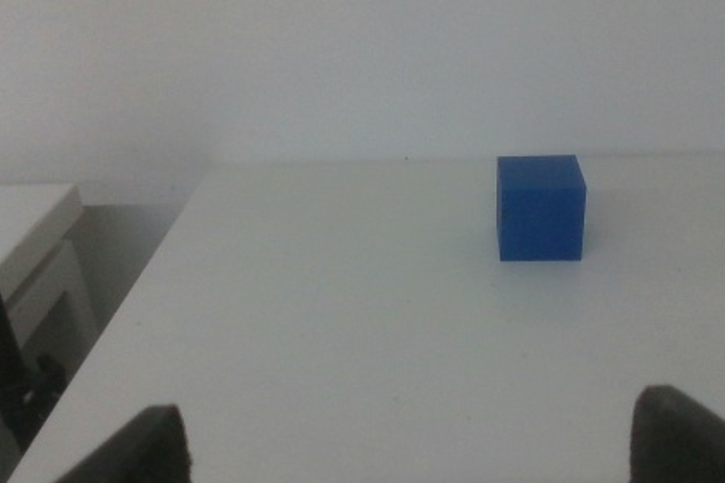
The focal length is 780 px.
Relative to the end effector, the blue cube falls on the right.
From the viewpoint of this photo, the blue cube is 46 centimetres away.
